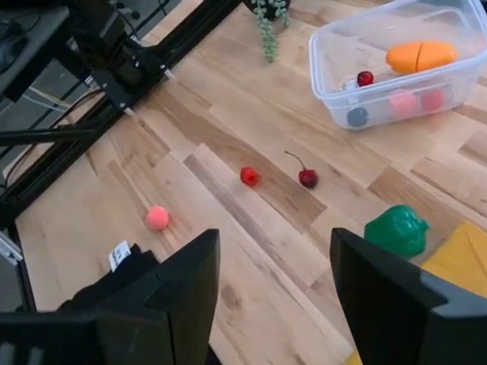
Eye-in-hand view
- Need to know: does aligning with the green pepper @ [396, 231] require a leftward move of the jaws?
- no
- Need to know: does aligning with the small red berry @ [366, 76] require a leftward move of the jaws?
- no
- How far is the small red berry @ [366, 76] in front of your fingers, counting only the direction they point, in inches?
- 13.8 inches
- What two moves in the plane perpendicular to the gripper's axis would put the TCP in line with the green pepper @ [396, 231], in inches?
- 4.9 inches to the right and 3.5 inches down
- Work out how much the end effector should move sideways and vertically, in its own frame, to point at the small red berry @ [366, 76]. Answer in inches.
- 5.5 inches to the right and 1.5 inches up
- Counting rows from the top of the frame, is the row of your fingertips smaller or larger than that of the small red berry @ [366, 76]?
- larger
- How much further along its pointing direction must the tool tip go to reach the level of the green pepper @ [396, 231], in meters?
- 0.174 meters
